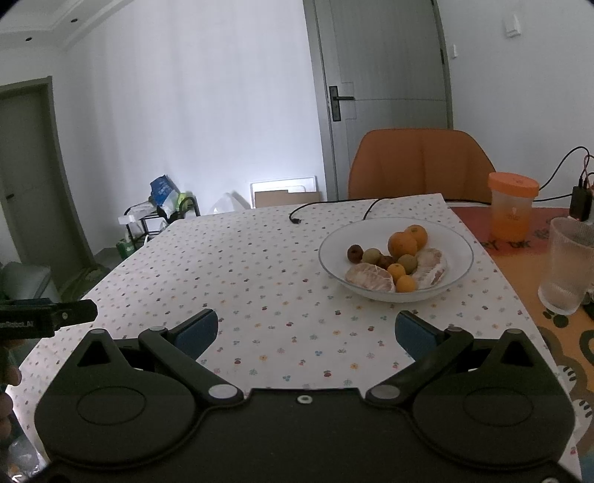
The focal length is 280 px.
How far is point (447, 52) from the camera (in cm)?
126.2
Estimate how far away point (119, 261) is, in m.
2.122
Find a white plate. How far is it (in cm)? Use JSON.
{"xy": [370, 233], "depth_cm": 42.1}
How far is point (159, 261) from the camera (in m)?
0.488
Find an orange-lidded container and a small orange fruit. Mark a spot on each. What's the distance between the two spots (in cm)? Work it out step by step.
Orange-lidded container: pixel (514, 191), depth ≈ 34.6 cm
Small orange fruit: pixel (419, 233), depth ≈ 37.6 cm
Offset in the image plane ≈ 18.5 cm
Depth offset = 37.6 - 34.6 = 3.0 cm
Straight-line distance = √(offset in the image plane² + depth offset²) = √(18.5² + 3.0²) = 18.7 cm
